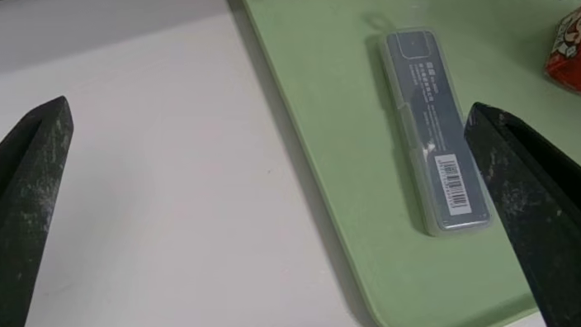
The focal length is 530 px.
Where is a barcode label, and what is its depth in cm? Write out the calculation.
Position in the image: (452, 182)
Edge pixels: (444, 155), (461, 214)
Size in the image = sqrt((461 - 444)^2 + (214 - 155)^2) = 61 px
Actual size: about 3.4 cm
Distance = focal length * actual size / size in the image = 530 * 3.4 / 61 = 29.5 cm
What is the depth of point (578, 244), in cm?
8.3
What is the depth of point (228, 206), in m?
0.30
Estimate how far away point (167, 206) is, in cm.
29.6
